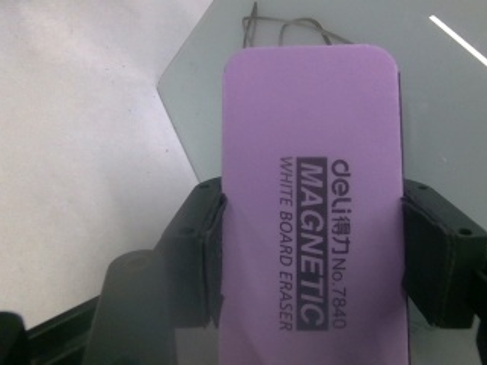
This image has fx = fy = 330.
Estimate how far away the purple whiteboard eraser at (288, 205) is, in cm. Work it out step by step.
Real size ≈ 4.4 cm
Opposite edges: (227, 205), (399, 205)
Size in pixels = 399 - 227 = 172 px
Distance from the camera = focal length × real size / size in pixels = 330 × 4.4 / 172 = 8.4 cm
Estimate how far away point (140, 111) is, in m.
0.181
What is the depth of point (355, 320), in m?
0.081
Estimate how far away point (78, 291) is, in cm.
11.9
